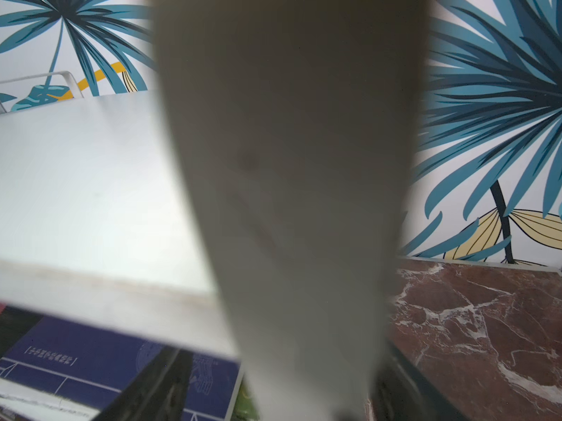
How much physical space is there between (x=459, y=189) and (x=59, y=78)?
0.808m

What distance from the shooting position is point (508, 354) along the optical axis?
1.092 ft

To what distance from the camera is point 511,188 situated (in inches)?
15.99

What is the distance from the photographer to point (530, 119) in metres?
0.352

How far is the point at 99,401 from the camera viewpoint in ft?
0.487

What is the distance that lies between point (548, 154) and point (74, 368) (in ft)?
2.034

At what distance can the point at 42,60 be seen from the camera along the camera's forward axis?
464mm

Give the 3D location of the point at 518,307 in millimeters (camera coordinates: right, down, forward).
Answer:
(376, 144, 384)

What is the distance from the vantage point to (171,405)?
7.8 cm

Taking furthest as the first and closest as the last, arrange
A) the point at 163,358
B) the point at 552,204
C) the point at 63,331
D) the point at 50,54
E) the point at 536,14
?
the point at 50,54 > the point at 552,204 > the point at 536,14 > the point at 63,331 > the point at 163,358

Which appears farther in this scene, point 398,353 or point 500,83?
point 500,83

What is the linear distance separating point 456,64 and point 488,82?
0.053 meters

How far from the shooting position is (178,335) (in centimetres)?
8.5

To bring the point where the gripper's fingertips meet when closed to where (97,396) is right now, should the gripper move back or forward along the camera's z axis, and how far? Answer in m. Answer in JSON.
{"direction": "forward", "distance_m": 0.054}

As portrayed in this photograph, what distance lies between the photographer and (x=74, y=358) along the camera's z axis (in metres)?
0.172

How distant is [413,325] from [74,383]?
1.356ft

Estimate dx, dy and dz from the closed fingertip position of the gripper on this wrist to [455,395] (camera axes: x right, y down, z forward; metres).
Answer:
(0.219, 0.167, 0.207)

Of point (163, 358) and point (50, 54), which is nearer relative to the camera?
point (163, 358)

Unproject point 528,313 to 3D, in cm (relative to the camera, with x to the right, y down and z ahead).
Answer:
(38.3, 14.9, 37.5)

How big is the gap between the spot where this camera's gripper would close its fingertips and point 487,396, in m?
0.365

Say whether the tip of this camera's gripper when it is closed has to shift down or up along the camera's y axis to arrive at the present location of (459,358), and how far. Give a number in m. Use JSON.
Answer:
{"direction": "down", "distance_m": 0.142}

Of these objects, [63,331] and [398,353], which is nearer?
[398,353]

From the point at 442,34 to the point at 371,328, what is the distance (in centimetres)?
40.2

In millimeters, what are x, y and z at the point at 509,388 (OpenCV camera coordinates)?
(286, 207, 304)

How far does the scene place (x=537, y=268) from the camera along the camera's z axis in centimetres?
44.5

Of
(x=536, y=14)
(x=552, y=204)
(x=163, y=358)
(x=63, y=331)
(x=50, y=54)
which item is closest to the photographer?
(x=163, y=358)

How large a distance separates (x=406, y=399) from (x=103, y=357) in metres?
0.199
